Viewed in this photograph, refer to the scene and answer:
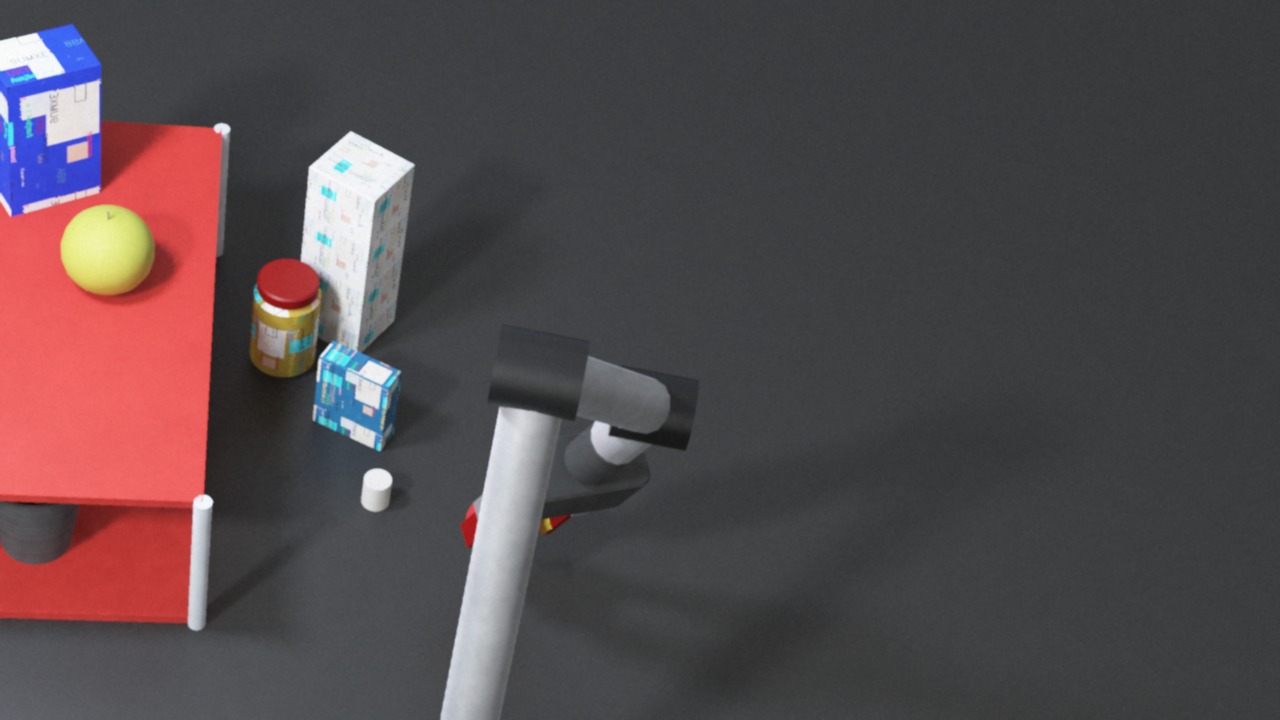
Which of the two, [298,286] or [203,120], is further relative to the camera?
[203,120]

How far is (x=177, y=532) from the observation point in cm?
212.2

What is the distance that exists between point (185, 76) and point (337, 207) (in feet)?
1.552

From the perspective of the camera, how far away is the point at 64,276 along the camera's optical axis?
6.895ft

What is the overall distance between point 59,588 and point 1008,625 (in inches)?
35.40

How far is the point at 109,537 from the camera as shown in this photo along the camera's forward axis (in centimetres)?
210.4

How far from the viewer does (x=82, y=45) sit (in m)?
2.088

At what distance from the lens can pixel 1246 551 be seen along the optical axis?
2.351m

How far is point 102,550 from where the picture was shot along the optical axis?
6.866 feet

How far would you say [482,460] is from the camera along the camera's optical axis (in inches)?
88.96

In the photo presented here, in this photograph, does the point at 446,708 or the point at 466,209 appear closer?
the point at 446,708

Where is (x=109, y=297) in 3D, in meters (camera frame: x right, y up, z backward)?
(-0.486, 0.057, -2.093)

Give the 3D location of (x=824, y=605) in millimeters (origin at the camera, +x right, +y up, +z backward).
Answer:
(178, -237, -2205)

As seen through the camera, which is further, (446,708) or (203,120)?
(203,120)

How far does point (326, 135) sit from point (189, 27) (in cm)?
23.5

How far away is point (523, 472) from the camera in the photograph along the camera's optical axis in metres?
1.634

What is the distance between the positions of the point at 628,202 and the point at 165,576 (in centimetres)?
73.9

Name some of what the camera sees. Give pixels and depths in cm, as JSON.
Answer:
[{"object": "box", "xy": [48, 120], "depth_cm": 208.6}]
